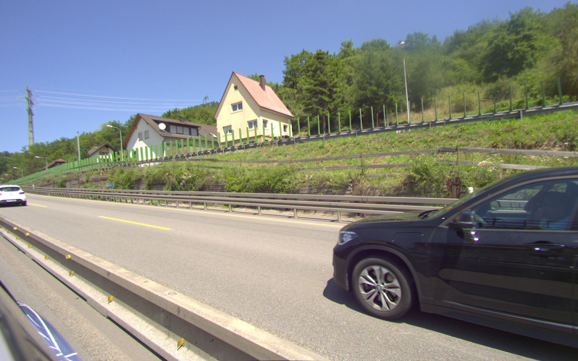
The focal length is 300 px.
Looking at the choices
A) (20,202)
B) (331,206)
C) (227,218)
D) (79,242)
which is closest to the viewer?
(79,242)

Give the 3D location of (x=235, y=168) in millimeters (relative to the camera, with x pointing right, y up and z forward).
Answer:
(-2763, 581, 17051)

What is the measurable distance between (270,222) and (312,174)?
4.14 metres

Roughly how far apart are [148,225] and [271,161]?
6842 millimetres

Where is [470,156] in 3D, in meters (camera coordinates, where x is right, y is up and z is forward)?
(7.38, 0.88, 11.92)

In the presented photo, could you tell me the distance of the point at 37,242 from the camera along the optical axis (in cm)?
587

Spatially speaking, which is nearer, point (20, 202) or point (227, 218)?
point (227, 218)

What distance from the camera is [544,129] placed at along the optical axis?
515 inches

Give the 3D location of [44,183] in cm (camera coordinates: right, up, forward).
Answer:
(-3283, -57, 4108)

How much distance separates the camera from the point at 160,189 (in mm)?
21733

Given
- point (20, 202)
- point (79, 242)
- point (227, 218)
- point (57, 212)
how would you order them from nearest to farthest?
point (79, 242) → point (227, 218) → point (57, 212) → point (20, 202)

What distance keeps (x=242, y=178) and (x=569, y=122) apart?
1489 centimetres

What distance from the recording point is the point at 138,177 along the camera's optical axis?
77.3 feet

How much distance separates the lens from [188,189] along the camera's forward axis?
1938 centimetres

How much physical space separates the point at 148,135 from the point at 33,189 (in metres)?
16.7

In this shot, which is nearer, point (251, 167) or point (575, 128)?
point (575, 128)

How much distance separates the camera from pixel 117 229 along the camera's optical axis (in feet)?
31.8

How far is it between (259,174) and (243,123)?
24.8m

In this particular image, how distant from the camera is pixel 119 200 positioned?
2240cm

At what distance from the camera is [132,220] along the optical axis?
11.9 m

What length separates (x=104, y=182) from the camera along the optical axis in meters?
26.5

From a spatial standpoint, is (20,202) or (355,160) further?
(20,202)

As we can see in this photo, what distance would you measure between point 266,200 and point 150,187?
13.7 metres
